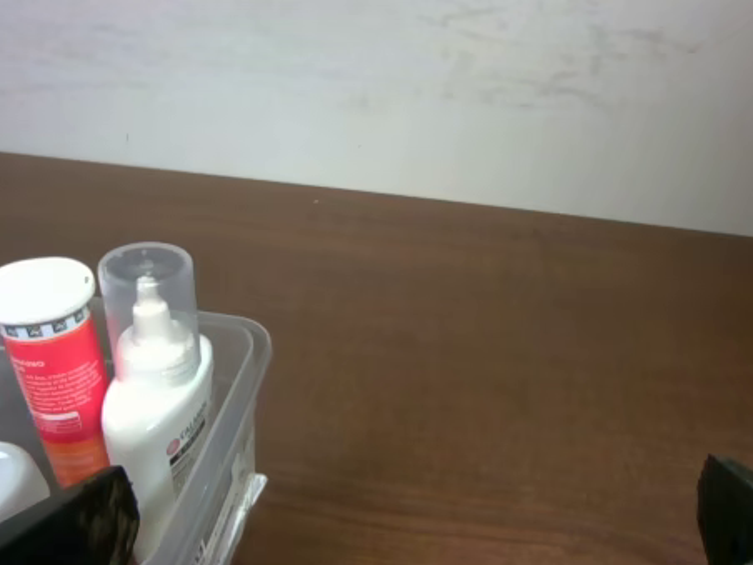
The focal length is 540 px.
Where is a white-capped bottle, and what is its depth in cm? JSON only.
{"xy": [157, 400], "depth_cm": 19.3}
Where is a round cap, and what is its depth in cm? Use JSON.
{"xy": [35, 290], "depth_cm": 17.6}
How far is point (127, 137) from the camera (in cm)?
61.2
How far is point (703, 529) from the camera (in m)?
0.085
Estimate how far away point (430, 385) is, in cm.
36.3
